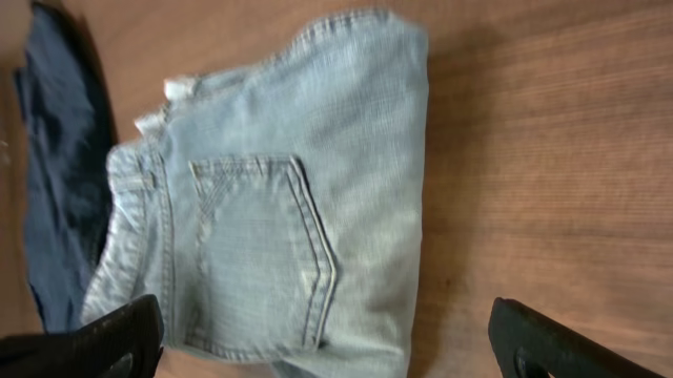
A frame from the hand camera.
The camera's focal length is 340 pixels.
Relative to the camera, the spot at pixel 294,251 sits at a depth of 197 millimeters.
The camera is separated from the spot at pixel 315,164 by 186 millimeters.
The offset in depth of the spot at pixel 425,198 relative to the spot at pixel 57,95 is -223 millimeters.
